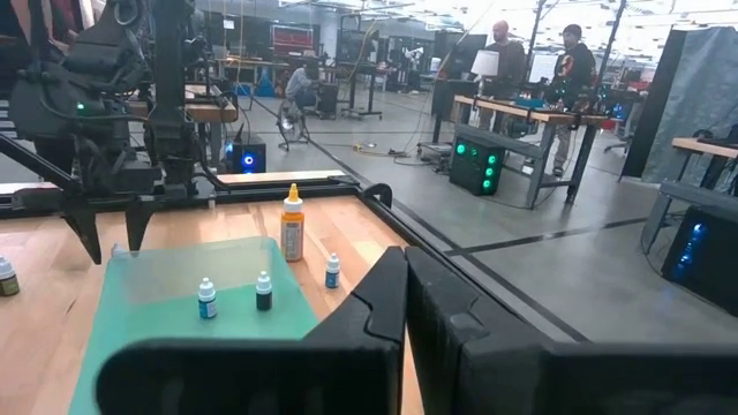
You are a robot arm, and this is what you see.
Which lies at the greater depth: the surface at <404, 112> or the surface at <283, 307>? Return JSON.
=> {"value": "surface at <404, 112>"}
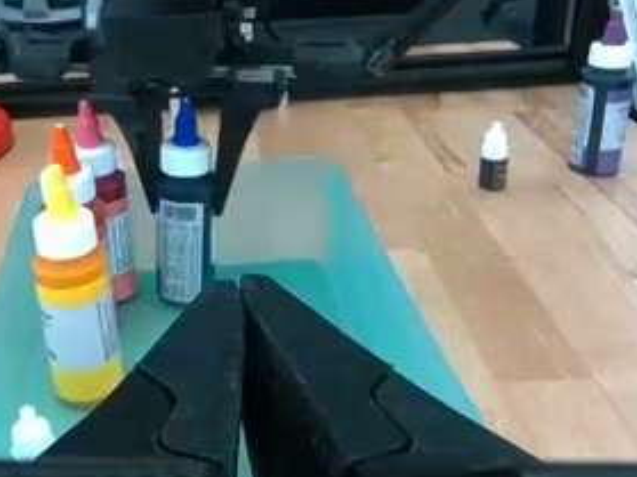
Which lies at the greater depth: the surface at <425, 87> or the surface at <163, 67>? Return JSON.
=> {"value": "surface at <425, 87>"}
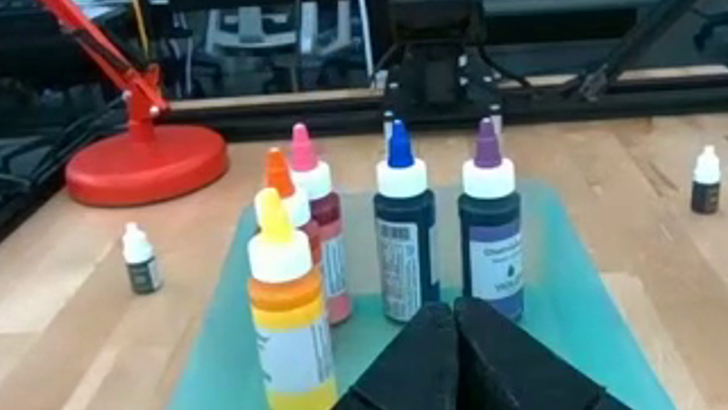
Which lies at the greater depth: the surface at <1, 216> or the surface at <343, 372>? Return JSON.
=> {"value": "surface at <1, 216>"}
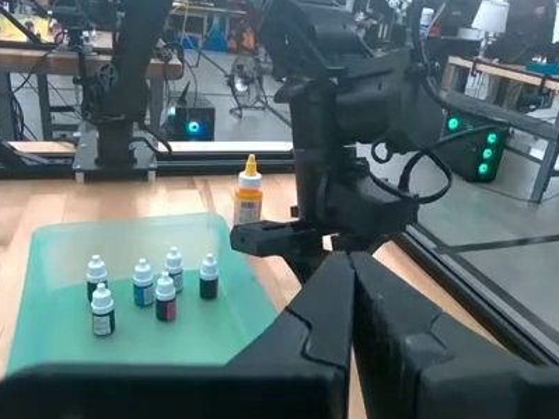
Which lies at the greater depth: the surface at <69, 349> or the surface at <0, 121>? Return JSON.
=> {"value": "surface at <0, 121>"}
